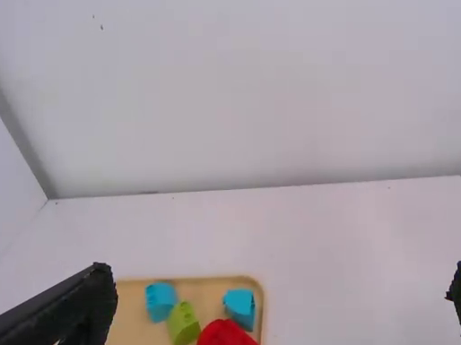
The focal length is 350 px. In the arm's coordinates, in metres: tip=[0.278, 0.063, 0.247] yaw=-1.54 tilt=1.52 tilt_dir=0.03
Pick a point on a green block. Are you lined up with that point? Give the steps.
Green block: at (184, 324)
Spot straight below the gripper: below the image
Error right in the image ≈ -0.127 m
Error up in the image ≈ 0.166 m
Image right, in the arm's axes = (cos(yaw), sin(yaw)) = (cos(-1.54), sin(-1.54)) = (0.031, -1.000)
Image up, in the arm's axes = (-sin(yaw), cos(yaw)) = (1.000, 0.031)
Move = error right · image right + error up · image up = -0.127 · (0.031, -1.000) + 0.166 · (1.000, 0.031) = (0.162, 0.132) m
New position = tip + move = (0.278, 0.063) + (0.162, 0.132) = (0.440, 0.195) m
Distance to move = √(0.162² + 0.132²) = 0.209 m
Lined up (within 0.02 m)? 0.209 ≥ 0.02, so no
